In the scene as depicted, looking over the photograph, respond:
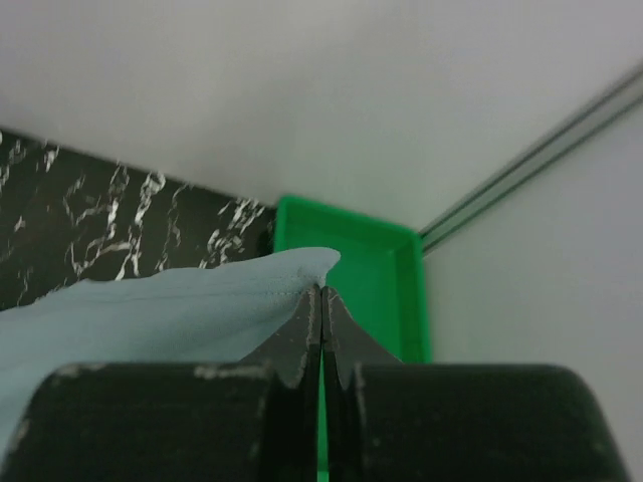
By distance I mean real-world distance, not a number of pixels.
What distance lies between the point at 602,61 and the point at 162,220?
553 mm

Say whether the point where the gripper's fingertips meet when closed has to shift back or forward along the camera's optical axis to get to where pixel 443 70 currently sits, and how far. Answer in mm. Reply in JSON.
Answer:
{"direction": "forward", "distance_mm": 258}

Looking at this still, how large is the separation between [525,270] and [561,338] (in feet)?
0.309

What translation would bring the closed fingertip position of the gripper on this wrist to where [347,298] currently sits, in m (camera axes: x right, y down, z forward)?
(0.036, 0.065, 0.474)

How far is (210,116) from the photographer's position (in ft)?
1.595

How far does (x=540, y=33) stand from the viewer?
0.365 meters

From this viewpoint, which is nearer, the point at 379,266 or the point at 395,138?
the point at 395,138

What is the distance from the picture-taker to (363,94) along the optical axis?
1.449 ft

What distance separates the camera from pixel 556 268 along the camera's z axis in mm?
440

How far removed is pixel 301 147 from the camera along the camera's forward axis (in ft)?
1.712

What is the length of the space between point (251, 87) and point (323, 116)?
8.9 cm

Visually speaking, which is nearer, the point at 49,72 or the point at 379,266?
the point at 49,72

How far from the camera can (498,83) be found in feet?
1.364

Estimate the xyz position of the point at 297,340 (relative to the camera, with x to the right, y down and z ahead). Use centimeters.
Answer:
(-0.7, 2.3, 9.3)

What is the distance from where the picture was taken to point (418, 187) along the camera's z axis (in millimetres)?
576

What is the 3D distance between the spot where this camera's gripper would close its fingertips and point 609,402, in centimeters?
35.5

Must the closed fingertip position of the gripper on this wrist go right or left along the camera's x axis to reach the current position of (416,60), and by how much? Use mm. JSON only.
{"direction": "right", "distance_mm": 95}

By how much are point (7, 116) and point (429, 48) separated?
0.533 meters

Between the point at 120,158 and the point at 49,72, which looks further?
the point at 120,158

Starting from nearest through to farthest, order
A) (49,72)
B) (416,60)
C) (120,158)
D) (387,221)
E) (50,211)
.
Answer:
1. (416,60)
2. (49,72)
3. (50,211)
4. (120,158)
5. (387,221)

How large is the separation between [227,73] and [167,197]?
0.735ft

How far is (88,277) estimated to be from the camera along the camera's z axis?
1.592ft

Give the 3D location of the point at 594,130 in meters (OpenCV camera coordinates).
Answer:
(0.294, -0.126, 0.426)

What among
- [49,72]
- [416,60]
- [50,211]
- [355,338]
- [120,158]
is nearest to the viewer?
[355,338]

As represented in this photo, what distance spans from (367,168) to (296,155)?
0.325 feet

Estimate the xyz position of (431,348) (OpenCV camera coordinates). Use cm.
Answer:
(16.4, 16.0, 60.8)

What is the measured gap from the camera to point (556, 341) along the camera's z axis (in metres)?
0.417
